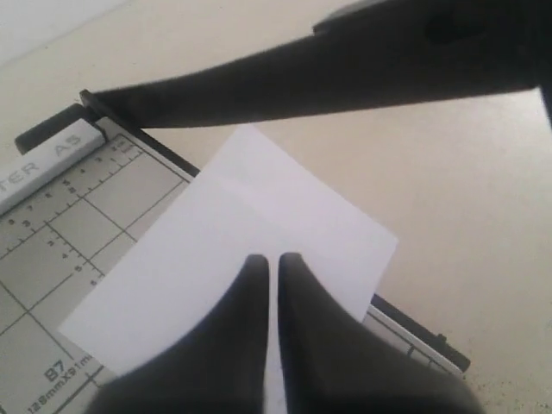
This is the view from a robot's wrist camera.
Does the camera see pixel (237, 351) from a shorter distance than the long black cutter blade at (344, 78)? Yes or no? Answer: yes
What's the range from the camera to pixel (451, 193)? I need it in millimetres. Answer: approx. 274 millimetres
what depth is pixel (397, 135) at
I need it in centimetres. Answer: approx. 30.0 centimetres
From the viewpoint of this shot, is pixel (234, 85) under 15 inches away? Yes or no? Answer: yes
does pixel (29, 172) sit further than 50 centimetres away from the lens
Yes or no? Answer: no
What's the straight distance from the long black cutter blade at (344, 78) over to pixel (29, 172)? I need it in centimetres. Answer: approx. 18.7 centimetres
